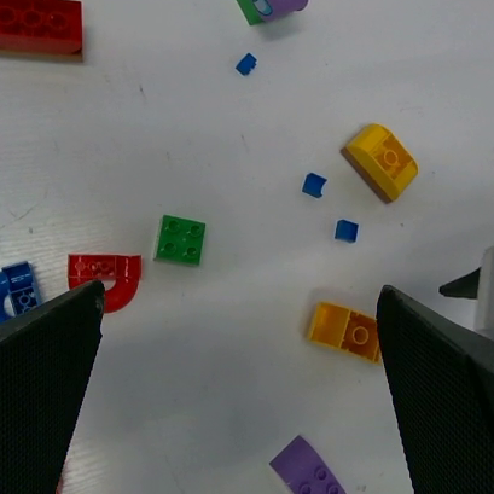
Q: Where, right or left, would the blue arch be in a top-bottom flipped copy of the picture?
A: left
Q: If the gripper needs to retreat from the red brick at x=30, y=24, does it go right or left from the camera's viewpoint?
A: right
